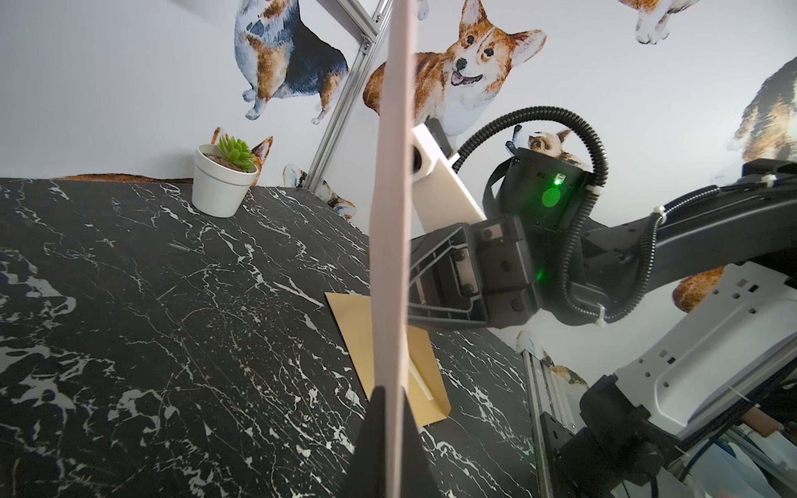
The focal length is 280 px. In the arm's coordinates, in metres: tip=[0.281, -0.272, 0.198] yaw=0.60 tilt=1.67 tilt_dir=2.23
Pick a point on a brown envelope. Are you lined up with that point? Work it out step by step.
Brown envelope: pixel (350, 306)
Where the gripper would land if lowered straight down: below the image
Gap right in the image ≈ 0.023 m
Gap up in the image ≈ 0.319 m
Image right, in the arm's axes = (cos(yaw), sin(yaw)) = (cos(0.60), sin(0.60)) = (0.825, 0.565)
Image up, in the arm's axes = (-sin(yaw), cos(yaw)) = (-0.565, 0.825)
Move = gap right · image right + gap up · image up = 0.023 · (0.825, 0.565) + 0.319 · (-0.565, 0.825) = (-0.161, 0.276) m
New position = tip + move = (0.281, -0.272) + (-0.161, 0.276) = (0.120, 0.004) m
Length of the move = √((-0.161)² + 0.276²) = 0.320 m
Lined up (within 0.02 m)? 0.320 ≥ 0.02, so no
